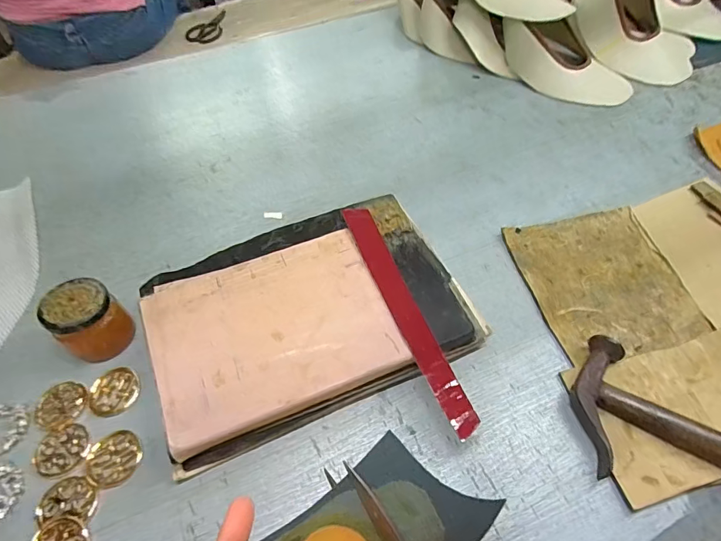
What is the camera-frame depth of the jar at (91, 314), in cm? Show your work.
Opposite edges: (54, 286), (121, 353)
Physical size across the view ≈ 9.2 cm
Size in the image = √((121 - 54)² + (353 - 286)²) = 95 px
Focal length ≈ 440 px
Distance = focal length · physical size / size in the image = 440 · 9.2 / 95 = 42.6 cm
